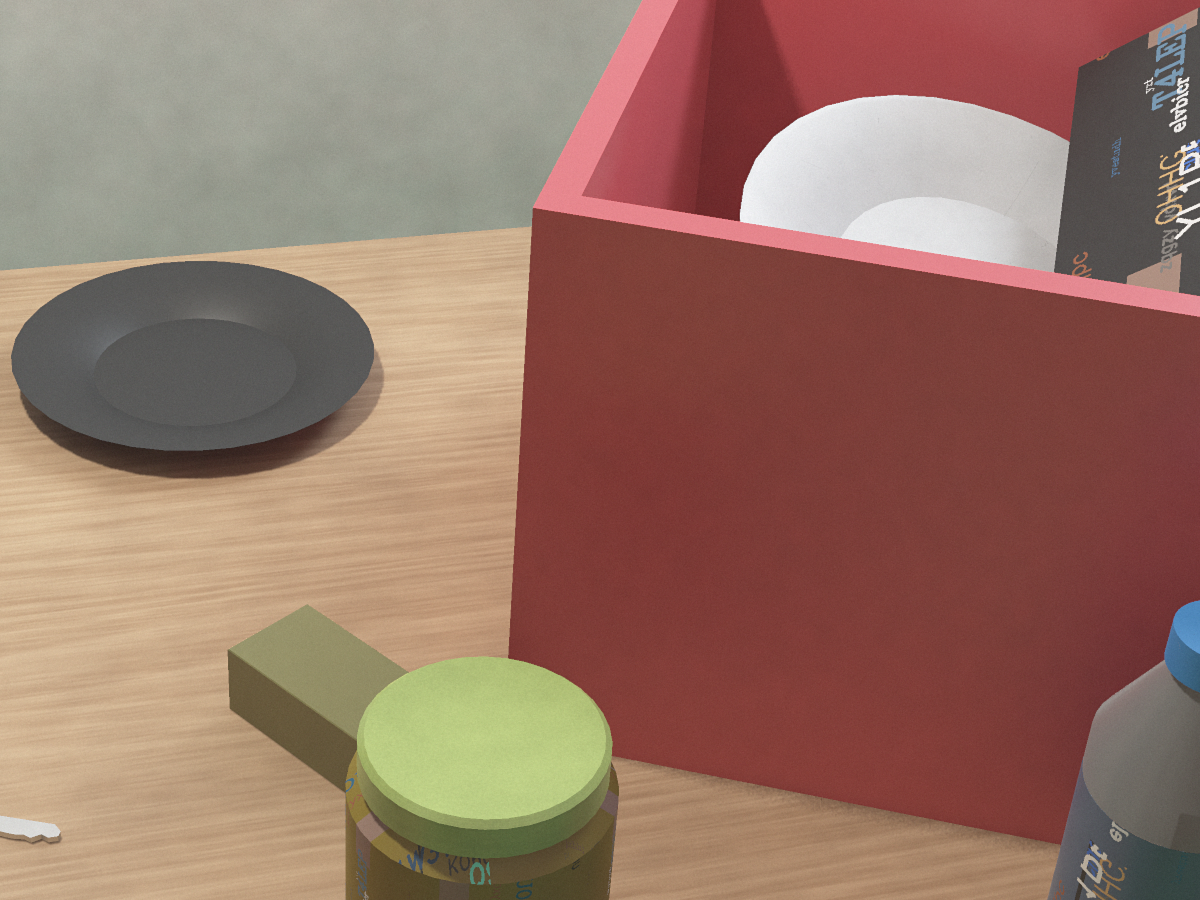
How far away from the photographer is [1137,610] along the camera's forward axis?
2.399ft

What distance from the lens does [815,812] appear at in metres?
0.798

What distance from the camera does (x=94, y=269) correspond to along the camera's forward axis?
107.9 cm

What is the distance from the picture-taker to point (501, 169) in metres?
1.359

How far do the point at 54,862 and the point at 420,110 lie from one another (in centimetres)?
66.7

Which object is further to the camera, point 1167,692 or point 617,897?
point 617,897

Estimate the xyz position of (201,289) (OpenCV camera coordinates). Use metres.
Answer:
(-0.188, -0.076, 1.049)

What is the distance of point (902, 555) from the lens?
0.740 metres

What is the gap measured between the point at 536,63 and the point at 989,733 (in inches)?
26.22

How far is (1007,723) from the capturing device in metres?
0.768

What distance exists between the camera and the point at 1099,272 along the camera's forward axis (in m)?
0.810

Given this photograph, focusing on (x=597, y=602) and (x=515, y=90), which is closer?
(x=597, y=602)

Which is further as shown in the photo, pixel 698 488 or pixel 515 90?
pixel 515 90

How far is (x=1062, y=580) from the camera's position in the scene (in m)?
0.731

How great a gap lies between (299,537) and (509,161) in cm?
49.8

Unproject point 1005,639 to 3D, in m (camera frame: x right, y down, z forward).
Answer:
(0.137, 0.064, 0.749)

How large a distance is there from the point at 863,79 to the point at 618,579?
29.9 centimetres
